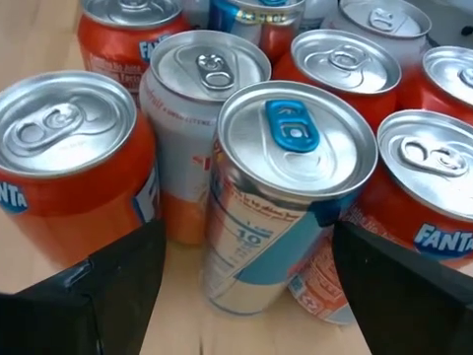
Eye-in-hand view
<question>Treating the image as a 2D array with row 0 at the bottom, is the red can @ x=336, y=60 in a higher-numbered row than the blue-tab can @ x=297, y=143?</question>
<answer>yes</answer>
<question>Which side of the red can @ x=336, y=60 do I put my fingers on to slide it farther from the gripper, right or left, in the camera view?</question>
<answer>left</answer>
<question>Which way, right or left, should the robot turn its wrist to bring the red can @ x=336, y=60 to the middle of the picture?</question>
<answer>right</answer>
